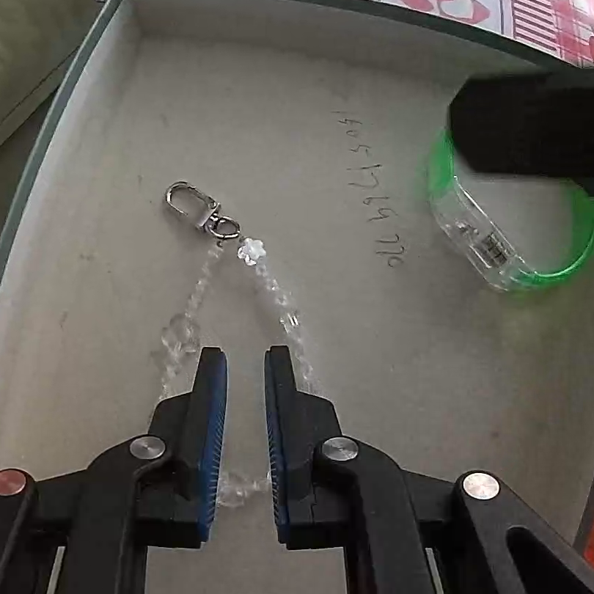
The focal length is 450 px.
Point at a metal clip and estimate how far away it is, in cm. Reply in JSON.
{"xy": [204, 215], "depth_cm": 15.9}
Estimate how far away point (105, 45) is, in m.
0.16
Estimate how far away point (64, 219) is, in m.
0.16
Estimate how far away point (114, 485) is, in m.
0.07
